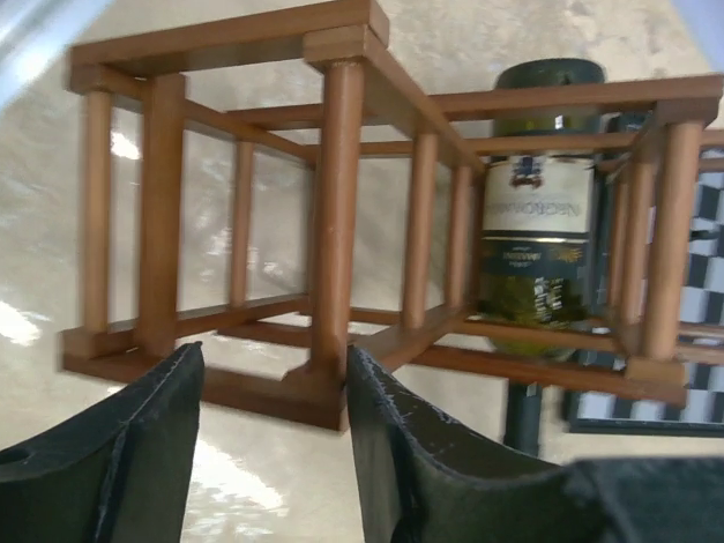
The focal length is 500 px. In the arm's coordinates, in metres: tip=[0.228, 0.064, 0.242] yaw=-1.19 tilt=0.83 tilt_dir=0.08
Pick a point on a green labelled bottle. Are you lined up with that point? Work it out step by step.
Green labelled bottle: pixel (542, 191)
Spot straight below the gripper: (186, 285)
Gap right in the image ≈ 0.224 m
Gap up in the image ≈ 0.069 m
Image right, in the arm's axes = (cos(yaw), sin(yaw)) = (cos(-1.19), sin(-1.19)) = (0.372, -0.928)
Image up, in the arm's axes = (-sin(yaw), cos(yaw)) = (0.928, 0.372)
Move = gap right × image right + gap up × image up = 0.224 × (0.372, -0.928) + 0.069 × (0.928, 0.372) = (0.147, -0.182) m
New position = tip + move = (0.228, 0.064) + (0.147, -0.182) = (0.375, -0.118) m
Distance to move = √(0.147² + (-0.182)²) = 0.234 m
Lined up (within 0.02 m)? 0.234 ≥ 0.02, so no
